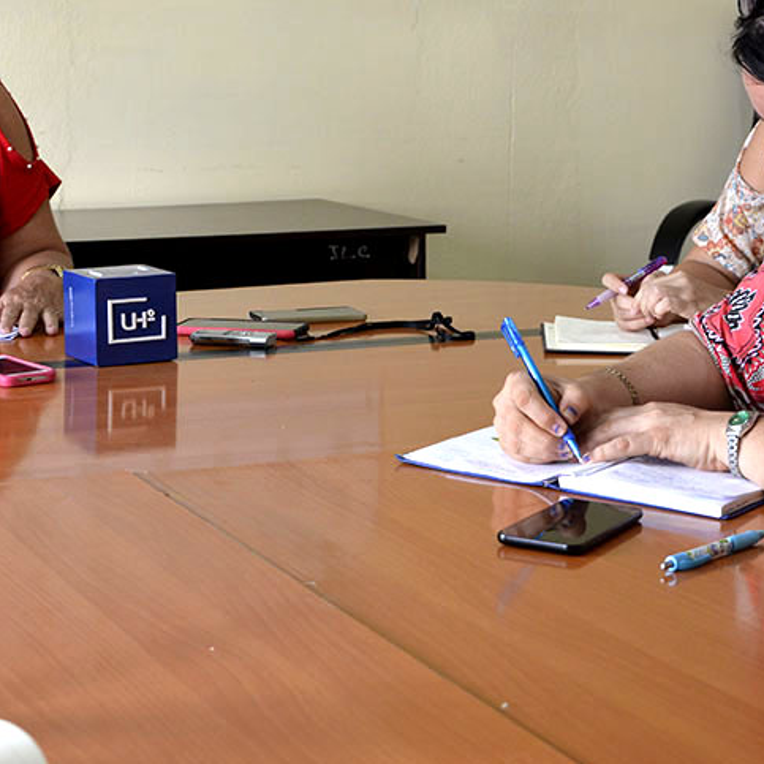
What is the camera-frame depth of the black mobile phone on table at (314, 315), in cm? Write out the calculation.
Edge pixels: (251, 319), (365, 313)
True size across the line of sight ≈ 18.1 cm
Size in the image = √((365 - 251)² + (319 - 313)²) = 114 px
Focal length ≈ 1510 px
Distance = focal length × true size / size in the image = 1510 × 18.1 / 114 = 239.7 cm
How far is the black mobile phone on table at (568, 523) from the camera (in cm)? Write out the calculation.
Edge pixels: (496, 537), (641, 511)
True size across the line of sight ≈ 13.1 cm
Size in the image = √((641 - 496)² + (537 - 511)²) = 147 px
Distance = focal length × true size / size in the image = 1510 × 13.1 / 147 = 134.6 cm
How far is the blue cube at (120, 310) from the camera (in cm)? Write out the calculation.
Edge pixels: (63, 316), (177, 316)
True size across the line of sight ≈ 15.9 cm
Size in the image = 177 - 63 = 114 px
Distance = focal length × true size / size in the image = 1510 × 15.9 / 114 = 210.6 cm
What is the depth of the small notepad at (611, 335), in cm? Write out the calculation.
Edge pixels: (541, 326), (669, 335)
True size across the line of sight ≈ 19.3 cm
Size in the image = √((669 - 541)² + (335 - 326)²) = 128 px
Distance = focal length × true size / size in the image = 1510 × 19.3 / 128 = 227.7 cm
